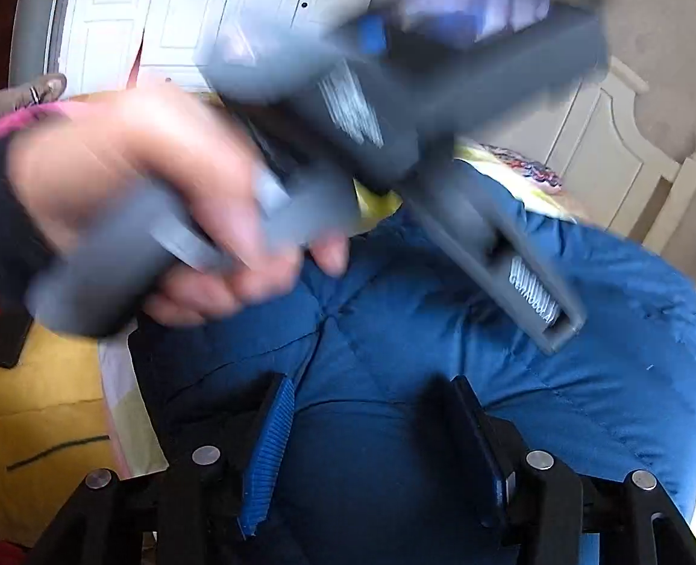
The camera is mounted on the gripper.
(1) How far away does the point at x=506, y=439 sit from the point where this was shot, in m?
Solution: 0.083
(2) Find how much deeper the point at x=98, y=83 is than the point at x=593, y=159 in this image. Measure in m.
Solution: 0.306
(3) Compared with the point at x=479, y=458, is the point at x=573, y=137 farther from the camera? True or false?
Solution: true
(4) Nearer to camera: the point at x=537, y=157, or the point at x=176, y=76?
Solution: point at x=537, y=157
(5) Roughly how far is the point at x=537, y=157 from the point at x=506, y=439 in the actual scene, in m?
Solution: 1.359
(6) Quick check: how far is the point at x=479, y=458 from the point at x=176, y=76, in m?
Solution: 1.972
